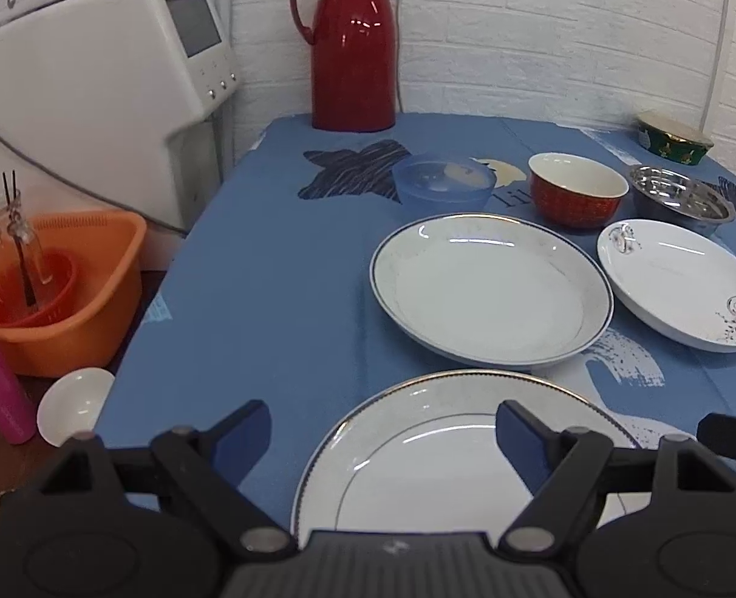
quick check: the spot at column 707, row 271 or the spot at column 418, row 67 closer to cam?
the spot at column 707, row 271
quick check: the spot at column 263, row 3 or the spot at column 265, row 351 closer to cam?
the spot at column 265, row 351
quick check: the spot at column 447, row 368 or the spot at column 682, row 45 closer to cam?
the spot at column 447, row 368
